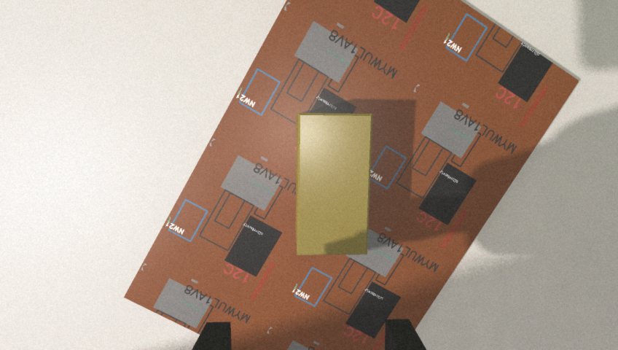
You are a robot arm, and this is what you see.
To reach the block, the hand has to go right.
The gap between the jaw tips and the book is about 4in.
In the left-right direction, pixel 164,294 is displaced from the claw by 3in to the left.
The horizontal offset in the image from the tool tip to pixel 135,166 is 3in to the left.
To reach pixel 185,168, the hand has to go left.
In this image, the depth of the block is roughly 6in.
Seen from the hand camera, aiming at the block calls for a shift up.
